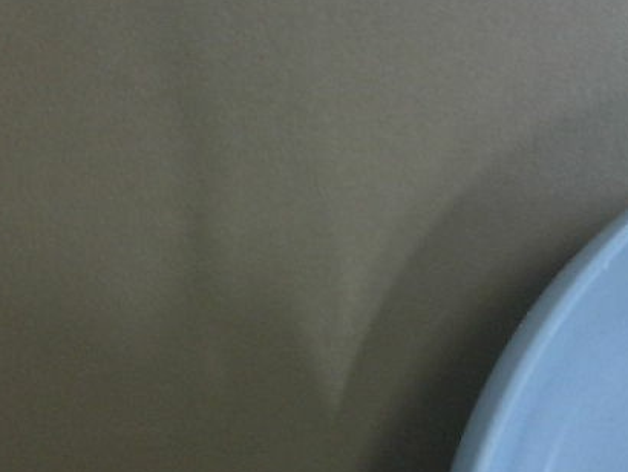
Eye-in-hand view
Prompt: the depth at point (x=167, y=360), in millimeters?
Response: Somewhere near 133 millimeters.

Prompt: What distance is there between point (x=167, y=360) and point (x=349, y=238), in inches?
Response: Estimated: 1.6 inches.

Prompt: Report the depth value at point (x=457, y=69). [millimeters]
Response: The camera is 147 millimeters from point (x=457, y=69).

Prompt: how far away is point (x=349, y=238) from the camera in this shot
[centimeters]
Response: Its depth is about 14.3 centimeters.

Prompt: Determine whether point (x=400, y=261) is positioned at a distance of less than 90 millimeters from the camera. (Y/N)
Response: N

